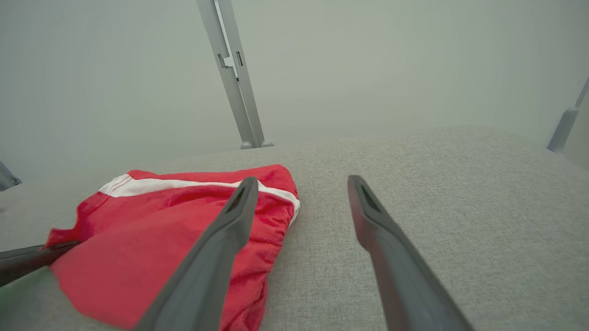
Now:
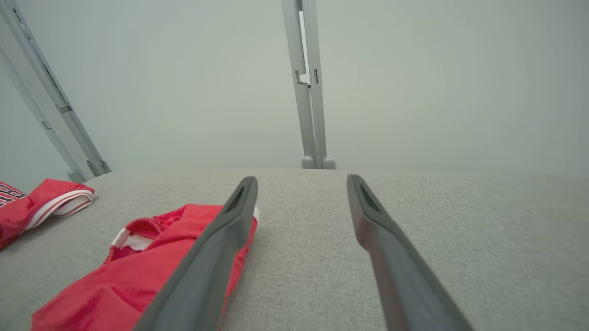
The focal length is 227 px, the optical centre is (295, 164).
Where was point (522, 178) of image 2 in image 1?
[418, 130]
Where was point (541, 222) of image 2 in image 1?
[428, 161]
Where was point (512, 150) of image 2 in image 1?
[422, 114]
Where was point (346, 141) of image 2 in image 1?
[279, 122]
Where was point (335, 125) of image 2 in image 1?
[267, 107]
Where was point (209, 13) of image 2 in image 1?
out of view
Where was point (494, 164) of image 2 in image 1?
[409, 128]
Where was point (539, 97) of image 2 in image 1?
[437, 64]
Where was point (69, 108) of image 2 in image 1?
out of view
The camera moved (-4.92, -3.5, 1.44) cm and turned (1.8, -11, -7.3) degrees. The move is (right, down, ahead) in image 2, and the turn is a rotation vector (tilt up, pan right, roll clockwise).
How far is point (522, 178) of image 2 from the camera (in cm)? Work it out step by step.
Same point in image 1: (418, 130)
Lens distortion: too large to triangulate
Depth by eye: about 32.3 cm
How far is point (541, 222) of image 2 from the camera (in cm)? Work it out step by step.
Same point in image 1: (428, 161)
Lens distortion: too large to triangulate
Depth by eye: about 24.6 cm
